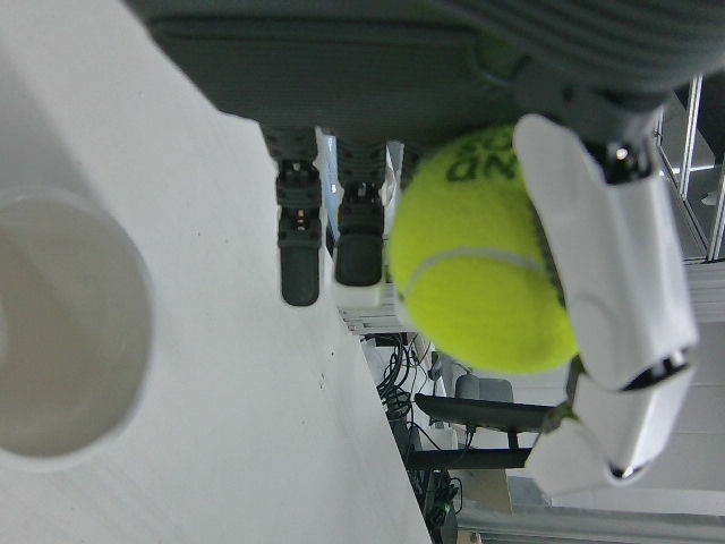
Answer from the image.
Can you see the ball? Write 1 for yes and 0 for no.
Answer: 1
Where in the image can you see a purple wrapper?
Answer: I don't see the purple wrapper anywhere in the frame.
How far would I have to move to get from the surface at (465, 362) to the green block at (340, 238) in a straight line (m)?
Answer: This photo doesn't show any green block.
